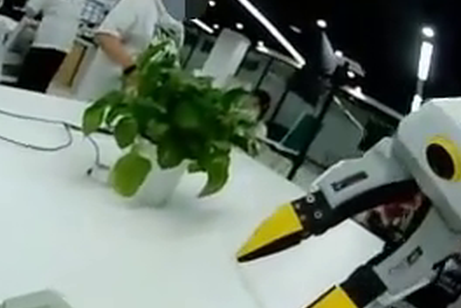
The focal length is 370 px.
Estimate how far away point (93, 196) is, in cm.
66.1
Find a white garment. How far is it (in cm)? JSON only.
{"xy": [51, 37], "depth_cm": 223.5}
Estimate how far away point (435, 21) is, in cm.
332.5
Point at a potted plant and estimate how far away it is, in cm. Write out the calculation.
Position in the image: (175, 125)
Opposite edges: (114, 187), (217, 87)
Span in the image = √((217 - 114)² + (187 - 87)²) = 144 px
Physical span ≈ 27.6 cm
Depth = focal length · physical span / span in the image = 370 · 27.6 / 144 = 70.9 cm
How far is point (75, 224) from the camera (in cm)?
53.8
